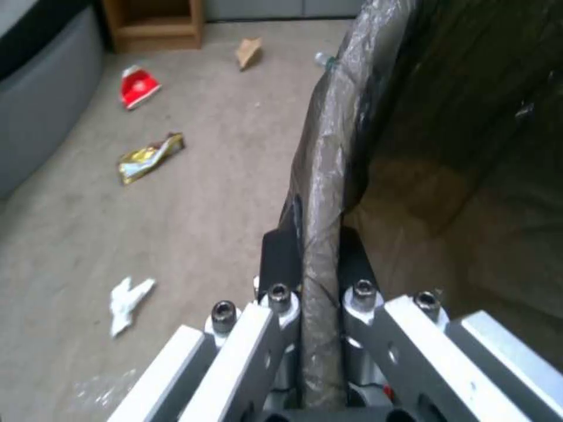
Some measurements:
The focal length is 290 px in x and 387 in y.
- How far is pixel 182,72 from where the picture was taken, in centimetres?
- Somewhere near 125.6 centimetres.
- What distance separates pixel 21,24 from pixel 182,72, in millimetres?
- The distance is about 537 millimetres.
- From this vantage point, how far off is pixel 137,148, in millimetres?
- That's 915 millimetres.
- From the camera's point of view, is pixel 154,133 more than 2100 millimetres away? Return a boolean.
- false
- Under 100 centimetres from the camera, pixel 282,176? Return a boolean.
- true
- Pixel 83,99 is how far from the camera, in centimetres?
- The depth is 105.7 centimetres.
